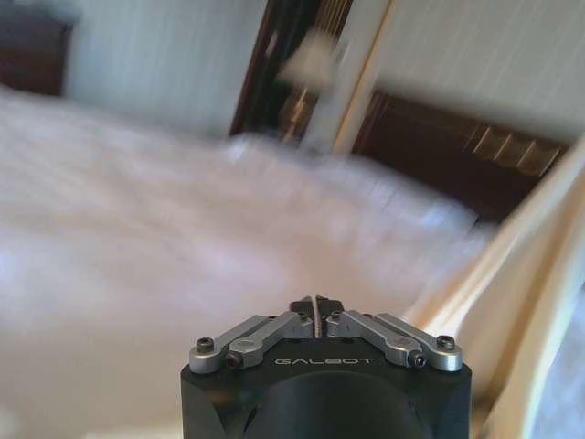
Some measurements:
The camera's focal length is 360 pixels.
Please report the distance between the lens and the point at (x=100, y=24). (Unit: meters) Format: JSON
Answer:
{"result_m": 2.789}
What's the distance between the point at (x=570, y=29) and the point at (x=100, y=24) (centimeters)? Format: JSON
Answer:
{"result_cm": 308.4}
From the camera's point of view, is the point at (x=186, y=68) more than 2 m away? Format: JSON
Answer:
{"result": true}
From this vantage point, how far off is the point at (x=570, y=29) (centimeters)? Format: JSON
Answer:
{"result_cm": 162.4}
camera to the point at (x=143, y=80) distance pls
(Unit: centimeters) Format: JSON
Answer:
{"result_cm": 314.2}
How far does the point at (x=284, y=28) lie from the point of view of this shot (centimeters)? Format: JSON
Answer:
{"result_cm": 346.4}
